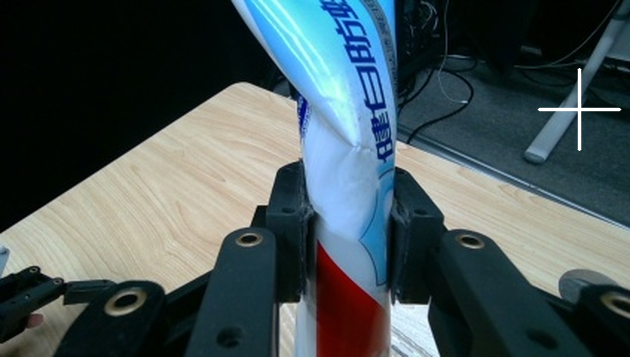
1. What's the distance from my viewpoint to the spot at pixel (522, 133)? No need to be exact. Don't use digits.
One hundred twenty-eight centimetres.
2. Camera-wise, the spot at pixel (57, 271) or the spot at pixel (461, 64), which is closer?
The spot at pixel (57, 271).
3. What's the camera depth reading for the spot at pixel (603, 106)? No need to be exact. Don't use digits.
One hundred thirty-two centimetres.
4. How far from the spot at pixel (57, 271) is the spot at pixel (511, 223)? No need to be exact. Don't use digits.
Forty-seven centimetres.
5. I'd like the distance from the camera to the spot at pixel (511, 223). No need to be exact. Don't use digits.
Thirty-one centimetres.
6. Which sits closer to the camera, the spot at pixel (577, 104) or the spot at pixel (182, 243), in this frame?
The spot at pixel (182, 243).
